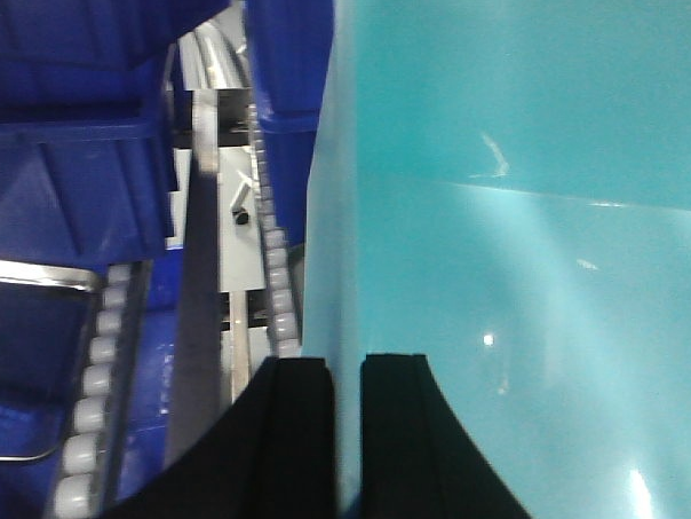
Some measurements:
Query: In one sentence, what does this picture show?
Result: A black two-fingered gripper is held over a light-blue bin, with rows of rollers and dark blue bins off to the left.
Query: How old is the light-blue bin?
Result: The photo can't tell.
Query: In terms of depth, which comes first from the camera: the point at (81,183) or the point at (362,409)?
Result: The point at (362,409).
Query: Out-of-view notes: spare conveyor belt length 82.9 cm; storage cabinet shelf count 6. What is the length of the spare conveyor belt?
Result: 82.9 cm
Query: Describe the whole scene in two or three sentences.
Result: The right side is filled by the smooth, shiny inside of a light-blue bin, with a few bright reflections on it. On the left are dark blue bins, metal rails and rows of pale rollers, all a little blurry. Two dark gripper fingers come in from the bottom edge.
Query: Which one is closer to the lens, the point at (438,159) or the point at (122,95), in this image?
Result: The point at (438,159).
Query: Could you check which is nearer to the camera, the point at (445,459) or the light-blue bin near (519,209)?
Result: The point at (445,459).
